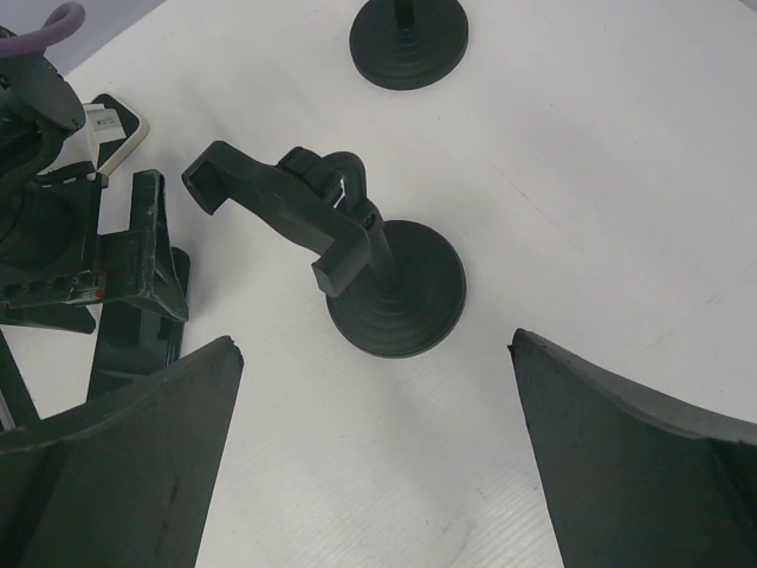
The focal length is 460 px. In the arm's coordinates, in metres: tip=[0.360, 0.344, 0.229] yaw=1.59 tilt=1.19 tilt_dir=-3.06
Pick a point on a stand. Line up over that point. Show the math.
Stand: pixel (408, 44)
Where the gripper would land: (423, 396)
Offset right in the image ≈ -0.001 m
Offset up in the image ≈ 0.312 m
Image right, in the arm's axes = (cos(yaw), sin(yaw)) = (cos(1.59), sin(1.59)) = (-0.019, 1.000)
Image up, in the arm's axes = (-sin(yaw), cos(yaw)) = (-1.000, -0.019)
Move = offset right × image right + offset up × image up = -0.001 × (-0.019, 1.000) + 0.312 × (-1.000, -0.019) = (-0.312, -0.007) m
Goal = tip + move = (0.360, 0.344) + (-0.312, -0.007) = (0.048, 0.337) m
Distance to move = √((-0.312)² + (-0.007)²) = 0.312 m
Lined up to begin with (within 0.02 m)? 0.312 ≥ 0.02, so no
